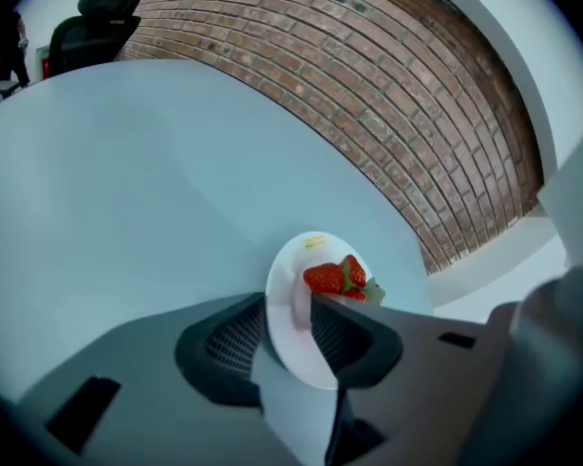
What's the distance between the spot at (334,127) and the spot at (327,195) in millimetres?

341

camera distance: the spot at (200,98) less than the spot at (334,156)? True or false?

true

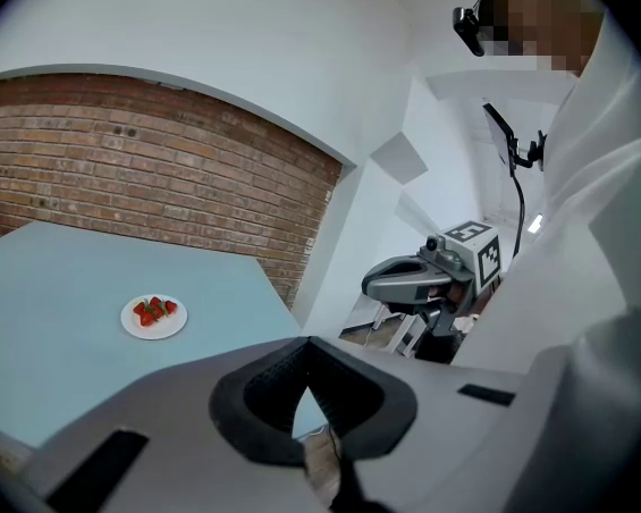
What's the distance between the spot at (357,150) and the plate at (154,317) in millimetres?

1113

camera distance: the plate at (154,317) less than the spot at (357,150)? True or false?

true

